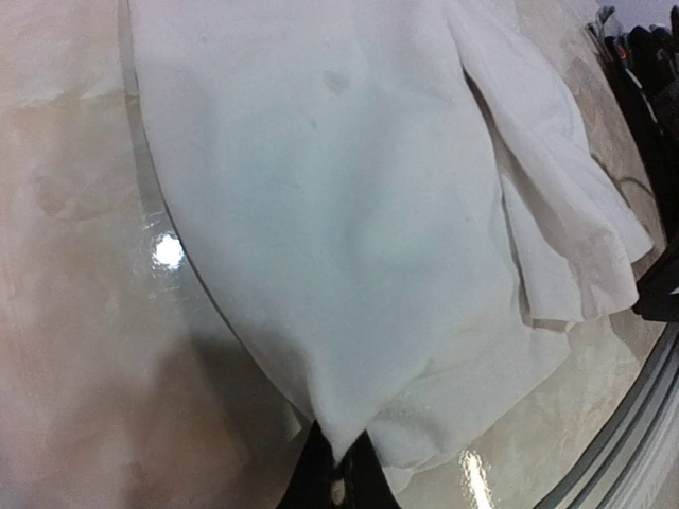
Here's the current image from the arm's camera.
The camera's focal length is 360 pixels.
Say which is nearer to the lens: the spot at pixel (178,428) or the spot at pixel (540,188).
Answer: spot at pixel (178,428)
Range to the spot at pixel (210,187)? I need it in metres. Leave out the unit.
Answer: 0.094
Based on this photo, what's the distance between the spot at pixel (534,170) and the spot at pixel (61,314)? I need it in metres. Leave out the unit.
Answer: 0.177
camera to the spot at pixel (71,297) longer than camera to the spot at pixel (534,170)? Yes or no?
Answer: No.
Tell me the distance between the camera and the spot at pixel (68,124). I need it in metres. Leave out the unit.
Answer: 0.085
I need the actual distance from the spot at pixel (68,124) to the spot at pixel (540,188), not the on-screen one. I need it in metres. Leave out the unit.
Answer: 0.178
